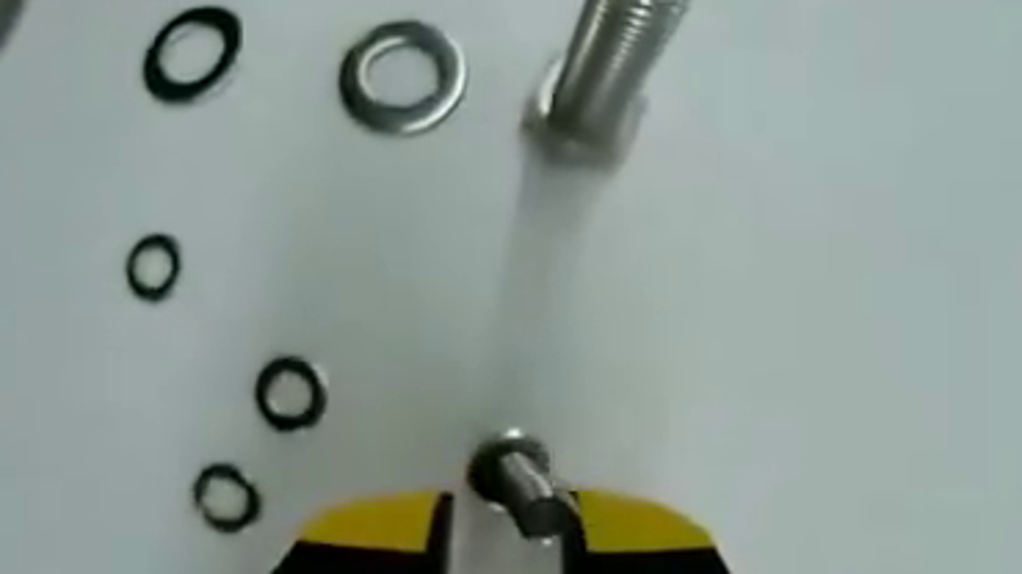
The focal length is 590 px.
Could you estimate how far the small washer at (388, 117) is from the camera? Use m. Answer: 0.154
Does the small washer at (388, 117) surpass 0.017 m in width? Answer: yes
